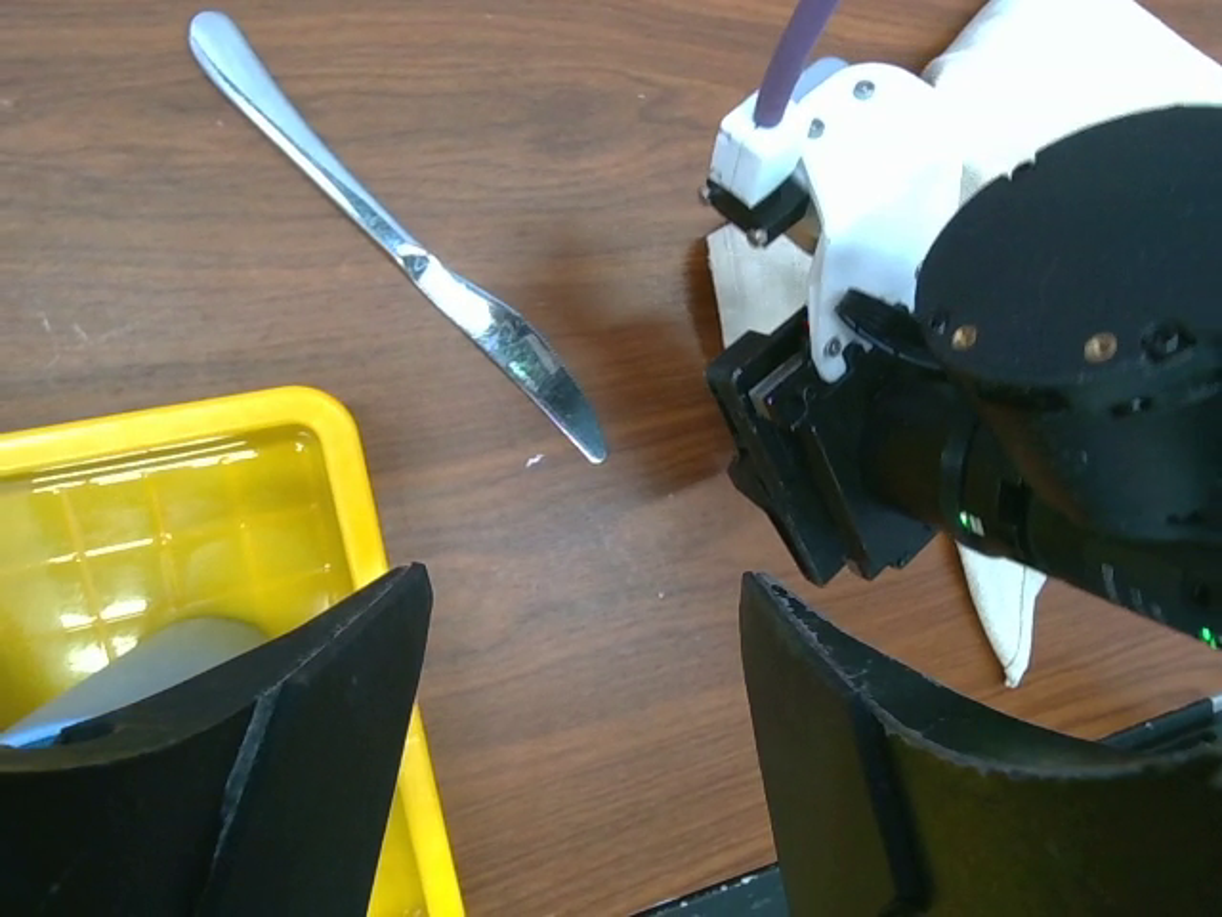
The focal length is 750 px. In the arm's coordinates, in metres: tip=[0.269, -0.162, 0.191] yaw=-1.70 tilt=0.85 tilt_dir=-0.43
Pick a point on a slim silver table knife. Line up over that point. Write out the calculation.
Slim silver table knife: at (506, 339)
Going straight down, the gripper lands at: (463, 504)
Error right in the picture ≈ 0.017 m
Error up in the picture ≈ 0.070 m
Picture right, in the arm's axes = (cos(yaw), sin(yaw)) = (cos(-1.70), sin(-1.70)) = (-0.129, -0.992)
Picture up, in the arm's axes = (-sin(yaw), cos(yaw)) = (0.992, -0.129)
Move = error right * picture right + error up * picture up = 0.017 * (-0.129, -0.992) + 0.070 * (0.992, -0.129) = (0.067, -0.026) m
New position = tip + move = (0.269, -0.162) + (0.067, -0.026) = (0.336, -0.188) m
Distance to move = sqrt(0.067^2 + (-0.026)^2) = 0.072 m
Already lined up (within 0.02 m)? 0.072 >= 0.02, so no
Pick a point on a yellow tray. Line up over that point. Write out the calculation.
Yellow tray: at (146, 520)
Going straight down, the gripper lands at: (463, 504)
Error right in the picture ≈ -0.118 m
Error up in the picture ≈ -0.002 m
Picture right, in the arm's axes = (cos(yaw), sin(yaw)) = (cos(-1.70), sin(-1.70)) = (-0.129, -0.992)
Picture up, in the arm's axes = (-sin(yaw), cos(yaw)) = (0.992, -0.129)
Move = error right * picture right + error up * picture up = -0.118 * (-0.129, -0.992) + (-0.002) * (0.992, -0.129) = (0.013, 0.117) m
New position = tip + move = (0.269, -0.162) + (0.013, 0.117) = (0.282, -0.045) m
Distance to move = sqrt(0.013^2 + 0.117^2) = 0.118 m
Already lined up (within 0.02 m)? 0.118 >= 0.02, so no
